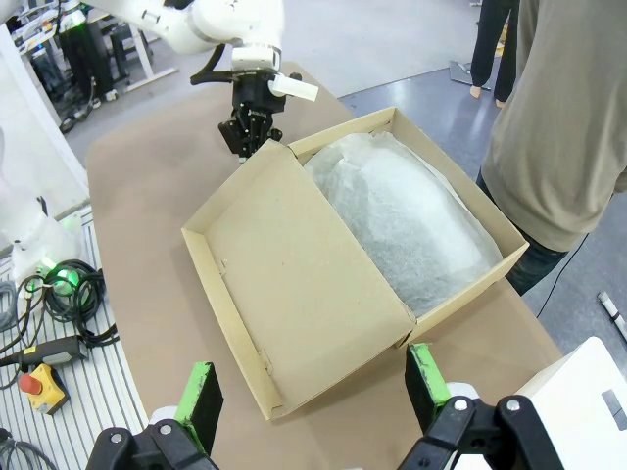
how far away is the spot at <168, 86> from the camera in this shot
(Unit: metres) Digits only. 2.25
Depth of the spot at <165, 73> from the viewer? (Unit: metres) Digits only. 2.34
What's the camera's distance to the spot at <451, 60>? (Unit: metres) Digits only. 2.10
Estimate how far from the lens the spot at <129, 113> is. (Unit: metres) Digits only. 2.17
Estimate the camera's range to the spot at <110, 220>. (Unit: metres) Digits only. 0.68
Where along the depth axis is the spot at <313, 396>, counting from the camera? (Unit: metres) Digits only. 0.42
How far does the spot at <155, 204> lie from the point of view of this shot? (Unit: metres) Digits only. 0.68
